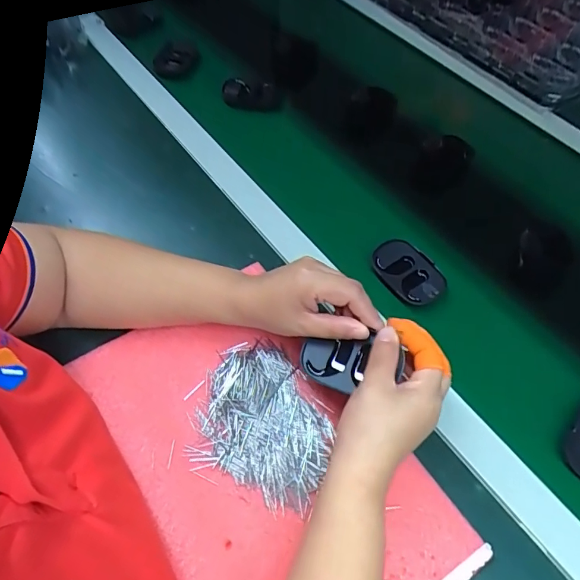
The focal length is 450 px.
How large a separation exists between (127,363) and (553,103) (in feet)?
2.24

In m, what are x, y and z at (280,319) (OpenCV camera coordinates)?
(-0.008, 0.026, 0.392)

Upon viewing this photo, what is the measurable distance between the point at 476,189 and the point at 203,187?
38.9cm

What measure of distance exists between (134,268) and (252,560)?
0.27 meters

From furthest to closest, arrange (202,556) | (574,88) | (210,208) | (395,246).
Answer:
(574,88) → (210,208) → (395,246) → (202,556)

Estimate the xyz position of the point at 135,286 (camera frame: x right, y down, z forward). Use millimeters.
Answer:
(-146, -3, 424)

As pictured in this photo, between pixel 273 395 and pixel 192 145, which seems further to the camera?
pixel 192 145

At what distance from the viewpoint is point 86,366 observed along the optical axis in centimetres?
43.3

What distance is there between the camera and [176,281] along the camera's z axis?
1.384 ft

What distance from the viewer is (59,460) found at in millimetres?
272

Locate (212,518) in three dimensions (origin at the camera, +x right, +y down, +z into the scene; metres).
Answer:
(-0.064, 0.188, 0.370)

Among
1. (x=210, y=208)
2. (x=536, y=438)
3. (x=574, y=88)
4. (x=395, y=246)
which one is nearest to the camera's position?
(x=536, y=438)

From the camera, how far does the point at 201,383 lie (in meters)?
0.43

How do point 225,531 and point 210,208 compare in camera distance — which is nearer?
point 225,531

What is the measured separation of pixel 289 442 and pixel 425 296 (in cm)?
21.8

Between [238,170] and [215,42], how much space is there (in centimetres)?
31.2

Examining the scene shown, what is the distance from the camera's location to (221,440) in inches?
15.76

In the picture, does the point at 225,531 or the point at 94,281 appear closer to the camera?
the point at 225,531

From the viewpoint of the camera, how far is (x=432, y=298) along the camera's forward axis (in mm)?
490

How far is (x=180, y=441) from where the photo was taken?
0.40 meters

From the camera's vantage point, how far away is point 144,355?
0.45 meters

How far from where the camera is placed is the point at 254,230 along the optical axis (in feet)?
1.79
